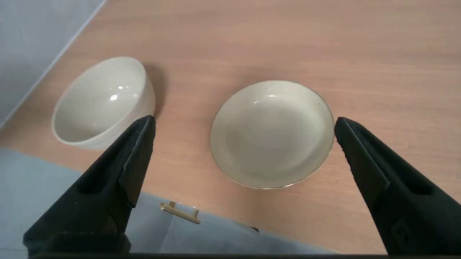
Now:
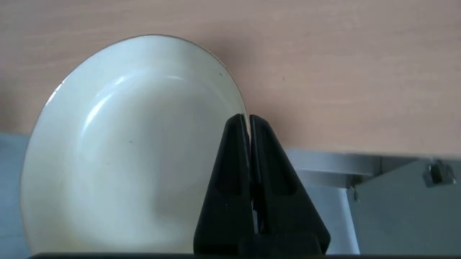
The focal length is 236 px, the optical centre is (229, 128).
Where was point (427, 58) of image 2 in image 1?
out of view
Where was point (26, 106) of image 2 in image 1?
[100, 152]
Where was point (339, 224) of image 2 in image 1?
out of view
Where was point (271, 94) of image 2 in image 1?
[324, 194]
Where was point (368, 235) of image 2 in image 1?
out of view
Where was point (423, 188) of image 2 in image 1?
out of view
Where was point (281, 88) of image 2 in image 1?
[334, 189]
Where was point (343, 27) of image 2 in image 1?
[400, 139]
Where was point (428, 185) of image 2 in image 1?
out of view
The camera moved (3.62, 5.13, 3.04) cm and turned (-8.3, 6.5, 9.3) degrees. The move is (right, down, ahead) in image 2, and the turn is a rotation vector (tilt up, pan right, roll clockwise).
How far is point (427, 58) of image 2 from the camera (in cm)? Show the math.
In image 1: out of view, so can't triangulate
Depth by eye ≈ 21.0 cm
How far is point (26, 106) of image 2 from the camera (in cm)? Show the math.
In image 1: (100, 152)
Lens distortion: small
Corrected for the turn = (100, 152) rotated by (8.3, -6.5, -9.3) degrees = (68, 142)
Disparity in x = 68 - 26 = 42 px
Pixels from centre = 68 - 229 = -161 px
Depth = (focal length · move right - pixels from centre · move ahead) / disparity = (236 · 3.62 - (-161) · 3.04) / 42 = (854.32 - (-489.44)) / 42 = 1343.76 / 42 = 32.0 cm
